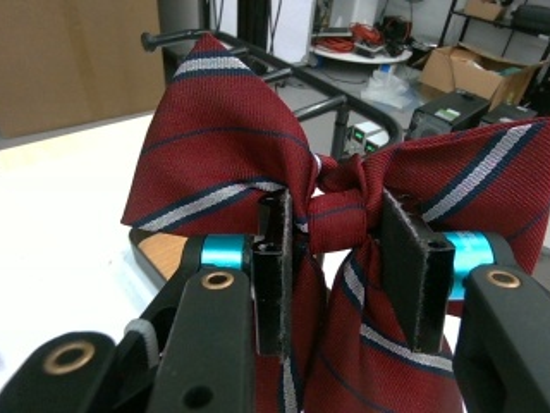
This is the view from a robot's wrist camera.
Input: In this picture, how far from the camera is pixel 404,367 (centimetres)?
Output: ~9.1 cm.
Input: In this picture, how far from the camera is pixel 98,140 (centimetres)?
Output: ~53.7 cm.
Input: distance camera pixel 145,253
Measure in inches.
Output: ~12.8 in.
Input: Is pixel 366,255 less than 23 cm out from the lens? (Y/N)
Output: Y.
